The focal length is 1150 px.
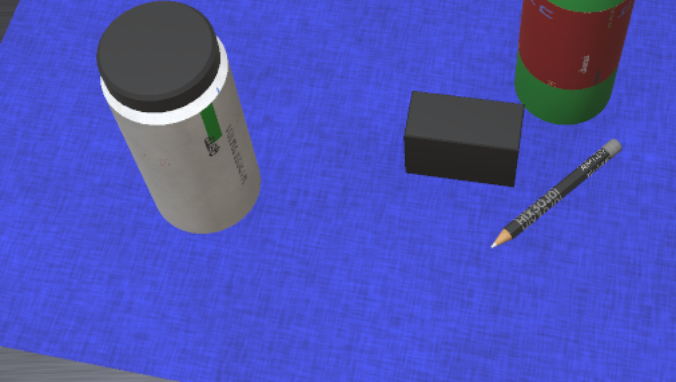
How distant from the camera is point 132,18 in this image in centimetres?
56.3

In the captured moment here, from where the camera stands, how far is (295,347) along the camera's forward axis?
63.7cm

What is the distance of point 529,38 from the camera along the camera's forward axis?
2.083 ft

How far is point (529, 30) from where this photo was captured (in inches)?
24.78

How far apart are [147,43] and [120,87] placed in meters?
0.03

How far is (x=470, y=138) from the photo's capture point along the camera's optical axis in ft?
2.09

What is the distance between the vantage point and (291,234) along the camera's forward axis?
0.67 m

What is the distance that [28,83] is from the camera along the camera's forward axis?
731 mm

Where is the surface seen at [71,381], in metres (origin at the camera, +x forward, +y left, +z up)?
(0.639, 0.146, -0.104)

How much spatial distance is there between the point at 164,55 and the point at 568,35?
214 mm

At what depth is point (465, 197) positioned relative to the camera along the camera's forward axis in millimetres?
671

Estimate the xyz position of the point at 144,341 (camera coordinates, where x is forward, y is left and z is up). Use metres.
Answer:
(0.646, 0.107, -0.083)

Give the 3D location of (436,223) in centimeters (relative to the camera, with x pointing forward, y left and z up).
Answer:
(66.5, -5.7, -1.9)

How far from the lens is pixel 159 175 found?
0.61 metres
